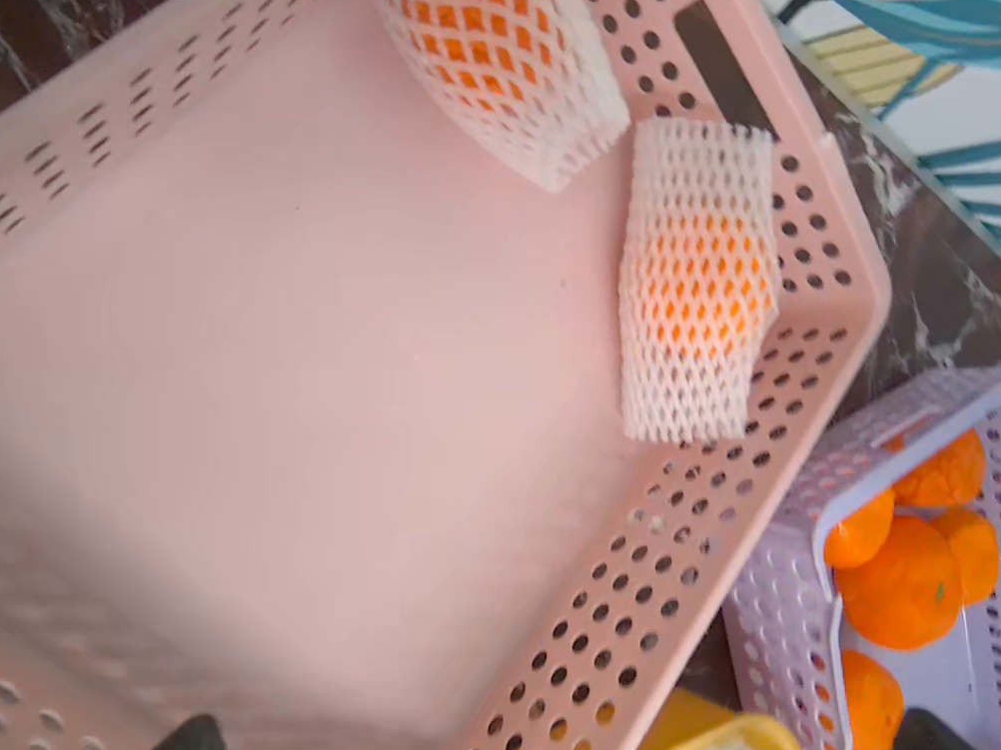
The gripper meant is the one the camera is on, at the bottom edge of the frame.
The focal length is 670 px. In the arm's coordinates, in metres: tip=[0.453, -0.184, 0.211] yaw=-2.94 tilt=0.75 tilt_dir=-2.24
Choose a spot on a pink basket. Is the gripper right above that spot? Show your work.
Pink basket: at (242, 343)
Where the gripper would land: (264, 500)
Gap right in the picture ≈ -0.006 m
Gap up in the picture ≈ 0.054 m
Picture right, in the arm's axes = (cos(yaw), sin(yaw)) = (cos(-2.94), sin(-2.94)) = (-0.980, -0.200)
Picture up, in the arm's axes = (-sin(yaw), cos(yaw)) = (0.200, -0.980)
Move = gap right · picture right + gap up · picture up = -0.006 · (-0.980, -0.200) + 0.054 · (0.200, -0.980) = (0.017, -0.052) m
Goal = tip + move = (0.453, -0.184) + (0.017, -0.052) = (0.470, -0.236) m
Distance to move = √(0.017² + (-0.052)²) = 0.055 m
Lined up (within 0.02 m)? 0.055 ≥ 0.02, so no
